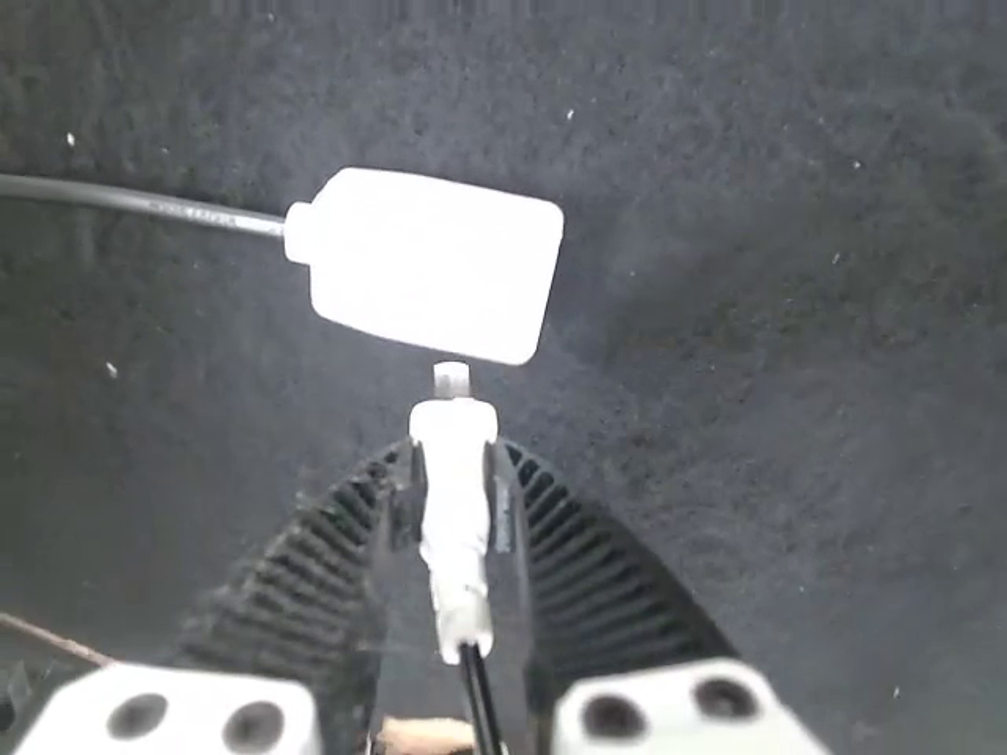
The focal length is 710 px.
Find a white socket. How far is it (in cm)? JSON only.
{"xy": [430, 265], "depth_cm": 14.0}
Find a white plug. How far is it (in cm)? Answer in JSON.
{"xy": [453, 489], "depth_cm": 12.4}
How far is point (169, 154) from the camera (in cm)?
15.2
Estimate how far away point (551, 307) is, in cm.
16.6
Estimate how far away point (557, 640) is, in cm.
8.5
